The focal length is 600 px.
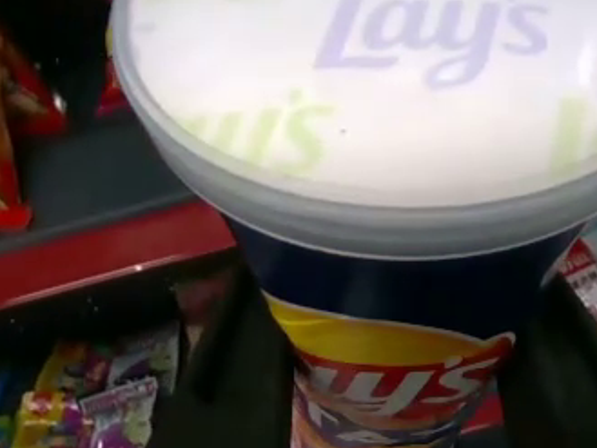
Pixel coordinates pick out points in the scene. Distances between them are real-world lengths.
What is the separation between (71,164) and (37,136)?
85 mm

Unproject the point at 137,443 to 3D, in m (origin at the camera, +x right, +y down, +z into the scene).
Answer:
(-0.199, 0.275, 0.743)

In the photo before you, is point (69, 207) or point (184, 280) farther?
point (184, 280)

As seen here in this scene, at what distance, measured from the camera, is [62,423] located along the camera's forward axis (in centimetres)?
79.5

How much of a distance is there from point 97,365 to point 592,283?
0.697 m

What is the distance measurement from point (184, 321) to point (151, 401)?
150 millimetres

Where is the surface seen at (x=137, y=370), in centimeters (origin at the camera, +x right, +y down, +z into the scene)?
(-22.5, 20.8, 84.3)

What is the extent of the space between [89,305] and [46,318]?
0.067 metres

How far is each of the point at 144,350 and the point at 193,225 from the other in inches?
19.56

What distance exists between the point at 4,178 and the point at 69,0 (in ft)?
0.722

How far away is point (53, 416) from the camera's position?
31.68 inches

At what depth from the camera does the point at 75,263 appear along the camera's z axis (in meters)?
0.446

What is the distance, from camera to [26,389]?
866 mm

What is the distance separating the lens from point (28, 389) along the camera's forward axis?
866mm

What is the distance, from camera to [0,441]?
2.629 feet

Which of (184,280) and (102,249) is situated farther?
(184,280)

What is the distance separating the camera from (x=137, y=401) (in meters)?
0.780

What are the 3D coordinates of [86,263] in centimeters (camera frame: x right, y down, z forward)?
(-15.4, 3.0, 44.5)

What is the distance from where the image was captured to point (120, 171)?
1.630 feet

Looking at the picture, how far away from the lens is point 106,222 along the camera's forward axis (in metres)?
0.440
